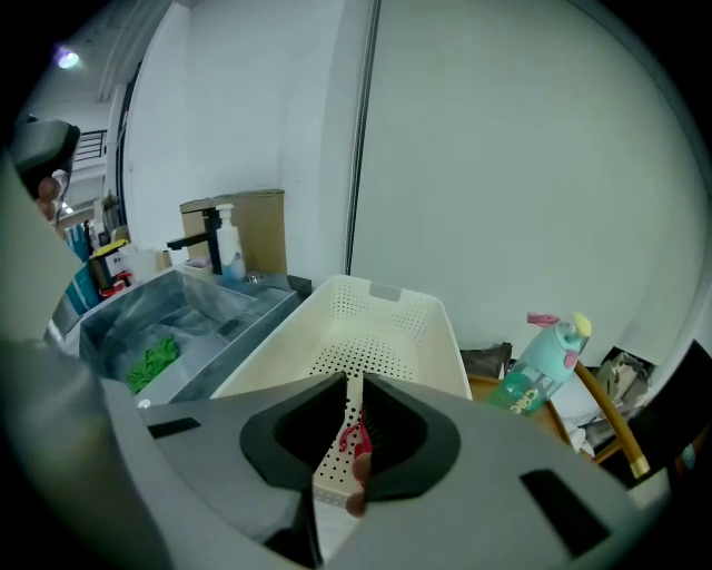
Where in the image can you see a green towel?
[152, 362]

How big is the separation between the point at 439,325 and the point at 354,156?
1.698 feet

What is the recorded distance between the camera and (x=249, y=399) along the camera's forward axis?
6.1 centimetres

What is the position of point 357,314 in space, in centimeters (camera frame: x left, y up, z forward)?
(-0.2, -6.5, 41.1)

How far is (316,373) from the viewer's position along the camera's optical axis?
0.992 feet

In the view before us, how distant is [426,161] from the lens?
1.313 feet

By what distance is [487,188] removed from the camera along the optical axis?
381mm

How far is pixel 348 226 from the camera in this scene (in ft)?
1.773

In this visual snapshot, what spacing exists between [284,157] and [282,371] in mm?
435

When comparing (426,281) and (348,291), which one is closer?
(348,291)

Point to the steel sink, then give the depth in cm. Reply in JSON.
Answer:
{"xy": [213, 323], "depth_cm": 21.8}

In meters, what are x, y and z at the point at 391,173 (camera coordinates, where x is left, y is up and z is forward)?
(-0.102, 0.347, 0.441)

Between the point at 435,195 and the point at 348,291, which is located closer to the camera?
the point at 348,291

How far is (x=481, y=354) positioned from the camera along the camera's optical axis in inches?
20.52

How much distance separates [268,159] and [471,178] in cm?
56.4

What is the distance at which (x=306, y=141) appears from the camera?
282 millimetres

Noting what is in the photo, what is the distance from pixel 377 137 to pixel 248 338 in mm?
601

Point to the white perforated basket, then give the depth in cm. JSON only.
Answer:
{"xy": [378, 323], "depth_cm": 40.7}

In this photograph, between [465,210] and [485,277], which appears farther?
[485,277]

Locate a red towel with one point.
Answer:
(363, 446)

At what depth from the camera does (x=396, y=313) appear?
386 mm
